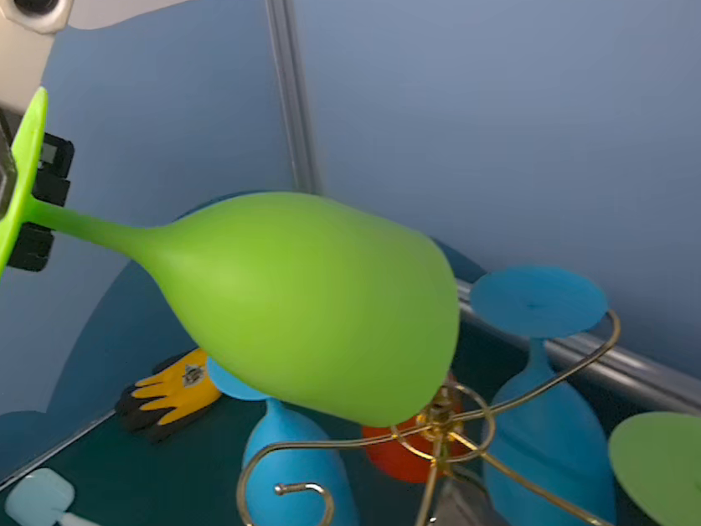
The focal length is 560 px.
Query: Please report the distance between the lens and the surface at <607, 100>. I need it in centimetres. Number only.
Result: 65.4
Query: Please report the distance between the lens and the surface at <507, 30>. I need it in centimetres. Number only.
Result: 68.2
Query: Please report the distance between the lens and the surface at <228, 440>. I need it in centimetres. Number only.
Result: 77.1
Query: Please report the distance between the lens and the surface at <483, 193>. I need it in centimetres. Number only.
Result: 81.2
Query: Please report the distance between the lens and the surface at <512, 236>. I need it in centimetres. Number only.
Result: 81.6
Query: Please report the distance between the lens and the surface at <470, 146>. I need it in centimetres. Number only.
Result: 78.9
